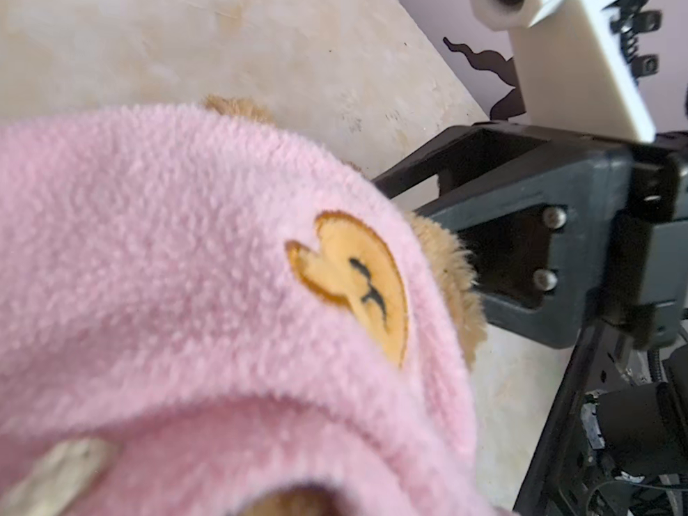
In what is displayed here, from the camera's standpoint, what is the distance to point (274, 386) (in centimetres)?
6.8

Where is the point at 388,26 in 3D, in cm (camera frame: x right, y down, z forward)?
(5.3, -27.8, 59.3)

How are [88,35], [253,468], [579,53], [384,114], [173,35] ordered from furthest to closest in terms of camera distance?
1. [384,114]
2. [173,35]
3. [88,35]
4. [579,53]
5. [253,468]

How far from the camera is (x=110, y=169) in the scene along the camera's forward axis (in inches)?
2.66

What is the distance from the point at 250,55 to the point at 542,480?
0.403 m

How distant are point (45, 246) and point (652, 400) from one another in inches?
18.53

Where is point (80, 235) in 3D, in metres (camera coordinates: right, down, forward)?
(-0.039, -0.003, 0.063)

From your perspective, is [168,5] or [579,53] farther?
[168,5]

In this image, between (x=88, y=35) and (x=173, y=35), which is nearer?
(x=88, y=35)

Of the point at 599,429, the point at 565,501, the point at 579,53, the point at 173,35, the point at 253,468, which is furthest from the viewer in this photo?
the point at 599,429

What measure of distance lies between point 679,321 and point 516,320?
51 mm

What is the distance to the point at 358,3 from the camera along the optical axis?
0.572 metres

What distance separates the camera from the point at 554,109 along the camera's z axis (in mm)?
195

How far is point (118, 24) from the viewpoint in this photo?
318 mm

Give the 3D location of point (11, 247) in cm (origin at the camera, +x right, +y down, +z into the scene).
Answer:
(-4.8, -0.1, 6.0)

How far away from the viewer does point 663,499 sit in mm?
478

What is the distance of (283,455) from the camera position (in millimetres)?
64

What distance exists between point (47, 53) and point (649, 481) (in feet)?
1.831

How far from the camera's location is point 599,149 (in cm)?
16.4

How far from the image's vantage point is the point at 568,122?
0.194 meters

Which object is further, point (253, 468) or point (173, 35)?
point (173, 35)

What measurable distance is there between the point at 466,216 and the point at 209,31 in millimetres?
318
